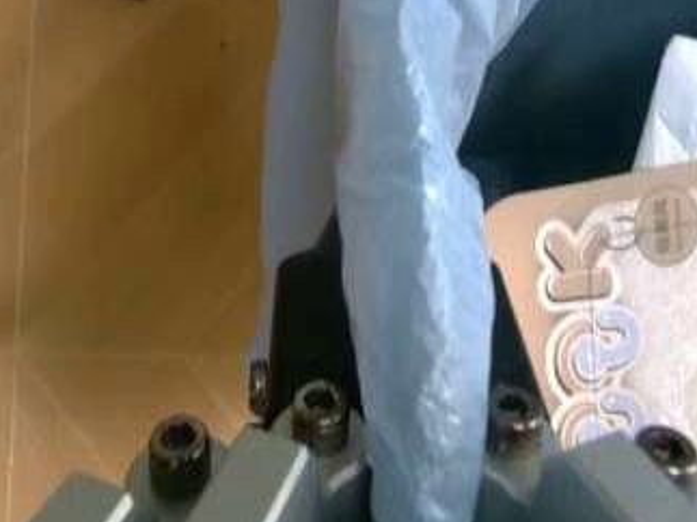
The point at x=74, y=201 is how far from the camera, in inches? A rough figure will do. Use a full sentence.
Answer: The camera sees the point at x=74, y=201 at a depth of 33 in.
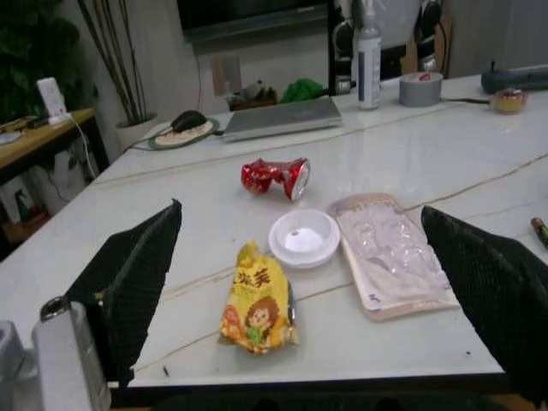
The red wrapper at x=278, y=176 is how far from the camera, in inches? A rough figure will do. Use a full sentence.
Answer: The camera sees the red wrapper at x=278, y=176 at a depth of 18 in.
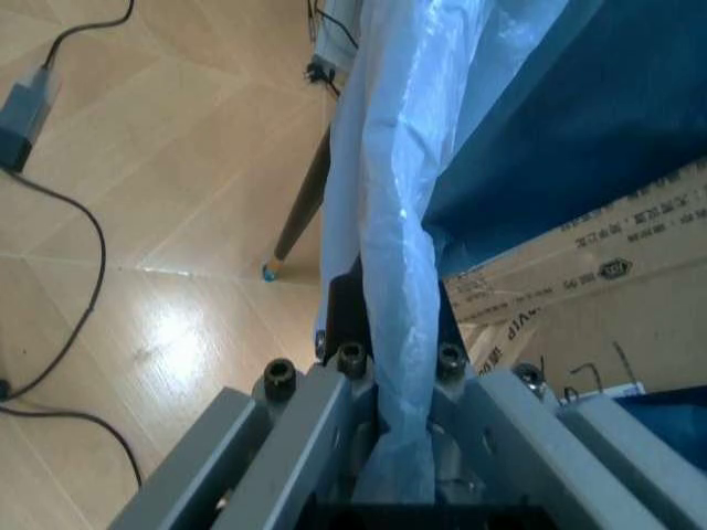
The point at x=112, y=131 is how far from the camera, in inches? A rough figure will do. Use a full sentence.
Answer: The camera sees the point at x=112, y=131 at a depth of 30 in.
